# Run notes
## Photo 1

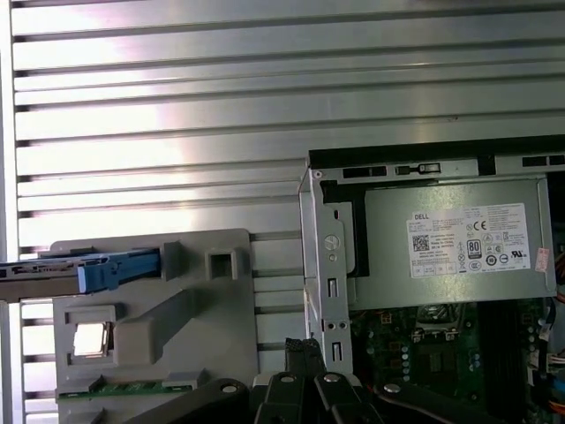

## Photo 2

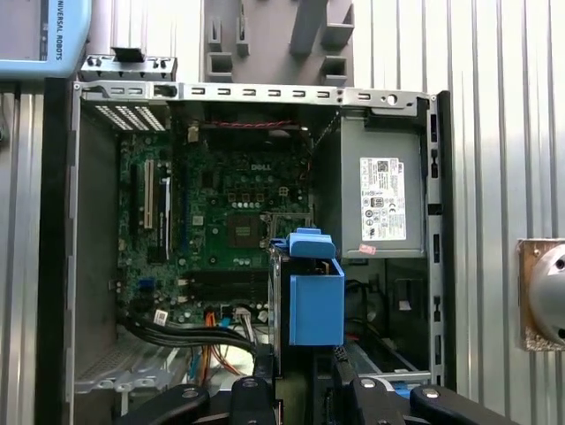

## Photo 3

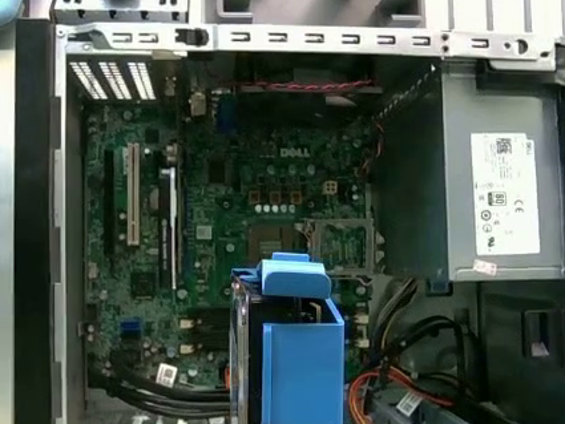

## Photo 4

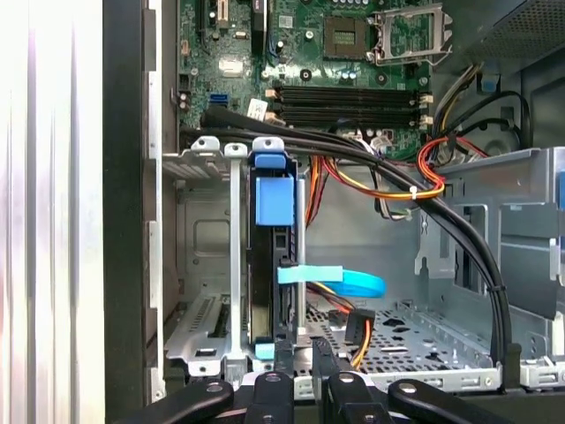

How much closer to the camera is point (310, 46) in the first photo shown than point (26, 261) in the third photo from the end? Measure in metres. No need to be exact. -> 0.06 meters.
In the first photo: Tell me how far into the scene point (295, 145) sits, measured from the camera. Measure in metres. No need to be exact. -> 0.38 meters.
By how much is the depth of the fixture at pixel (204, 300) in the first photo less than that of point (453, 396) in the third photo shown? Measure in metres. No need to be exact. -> 0.08 meters.
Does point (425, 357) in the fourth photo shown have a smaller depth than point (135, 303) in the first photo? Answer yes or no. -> Yes.
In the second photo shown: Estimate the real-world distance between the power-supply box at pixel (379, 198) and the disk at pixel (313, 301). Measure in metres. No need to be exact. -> 0.22 meters.
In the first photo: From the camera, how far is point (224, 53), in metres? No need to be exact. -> 0.39 meters.
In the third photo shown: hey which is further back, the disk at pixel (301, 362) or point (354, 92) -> Point (354, 92).
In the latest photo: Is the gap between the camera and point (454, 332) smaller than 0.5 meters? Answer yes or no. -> Yes.
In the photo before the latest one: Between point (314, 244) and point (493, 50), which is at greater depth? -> Point (314, 244).
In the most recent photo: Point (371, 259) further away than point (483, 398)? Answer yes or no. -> Yes.
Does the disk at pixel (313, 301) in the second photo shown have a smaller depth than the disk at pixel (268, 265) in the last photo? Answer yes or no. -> Yes.
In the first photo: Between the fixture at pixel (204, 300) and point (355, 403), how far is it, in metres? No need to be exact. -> 0.30 meters.
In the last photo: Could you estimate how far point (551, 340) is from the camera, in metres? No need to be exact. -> 0.21 meters.
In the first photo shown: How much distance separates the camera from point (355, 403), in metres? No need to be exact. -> 0.09 meters.
